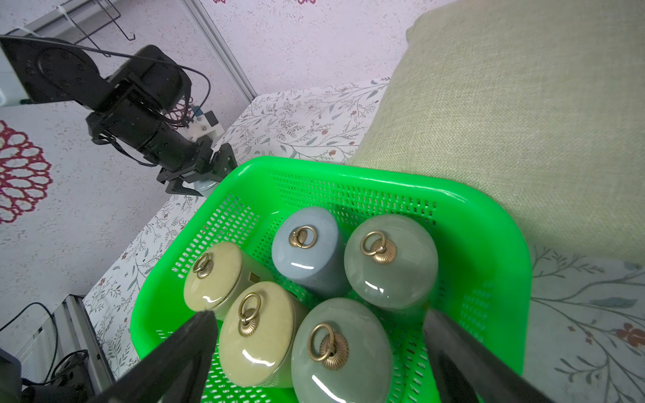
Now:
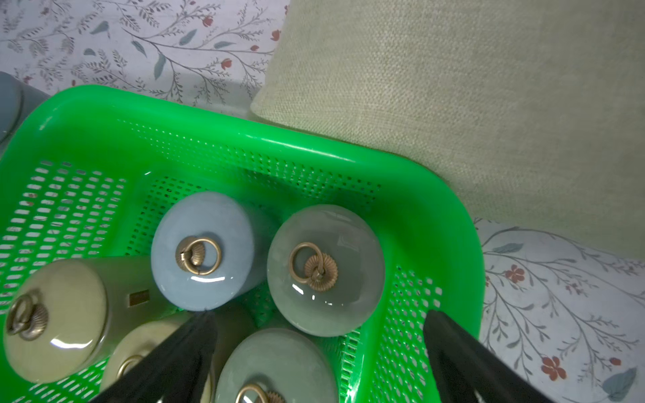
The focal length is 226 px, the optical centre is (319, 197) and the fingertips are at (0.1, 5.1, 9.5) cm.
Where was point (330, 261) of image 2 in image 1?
[391, 243]
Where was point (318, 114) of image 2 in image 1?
[389, 157]
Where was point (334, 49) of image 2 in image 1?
[400, 122]
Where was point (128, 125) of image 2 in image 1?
[274, 177]
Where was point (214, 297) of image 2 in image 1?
[308, 264]
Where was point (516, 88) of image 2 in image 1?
[530, 126]
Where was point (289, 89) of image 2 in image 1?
[371, 147]
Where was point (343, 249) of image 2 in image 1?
[402, 238]
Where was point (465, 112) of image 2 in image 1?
[492, 143]
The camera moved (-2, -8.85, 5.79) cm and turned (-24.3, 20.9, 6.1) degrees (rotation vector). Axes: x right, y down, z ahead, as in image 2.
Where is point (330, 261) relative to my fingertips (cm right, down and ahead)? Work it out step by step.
Match in image 1: (391, 243)
Lens distortion: small
Corrected for the turn = (391, 243) rotated by (24.3, -20.9, -6.1) degrees = (305, 142)
Shift in y = 142 - 261 = -119 px
Pixels from centre = 142 - 197 = -55 px
Depth = (focal length * move down - pixels from centre * move ahead) / shift = (226 * (-8.85) - (-55) * 5.79) / (-119) = (-2000.1 - (-318.45)) / (-119) = -1681.65 / (-119) = 14.1 cm
Right of the camera ~ 0.7 cm
Down from the camera ~ 3.7 cm
Offset = (right, down, depth) - fingertips = (0.7, 3.7, 14.1) - (0.1, 5.1, 9.5) = (0.6, -1.4, 4.6) cm
Between the fingers? no
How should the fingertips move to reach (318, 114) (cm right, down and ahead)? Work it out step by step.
Match in image 1: (389, 157)
Lens distortion: small
Corrected for the turn = (389, 157) rotated by (24.3, -20.9, -6.1) degrees = (297, 42)
Shift in y = 42 - 114 = -72 px
Pixels from centre = 42 - 197 = -155 px
Depth = (focal length * move down - pixels from centre * move ahead) / shift = (226 * (-8.85) - (-155) * 5.79) / (-72) = (-2000.1 - (-897.45)) / (-72) = -1102.65 / (-72) = 15.3 cm
Right of the camera ~ -0.1 cm
Down from the camera ~ -5.3 cm
Offset = (right, down, depth) - fingertips = (-0.1, -5.3, 15.3) - (0.1, 5.1, 9.5) = (-0.2, -10.4, 5.8) cm
Between the fingers? no
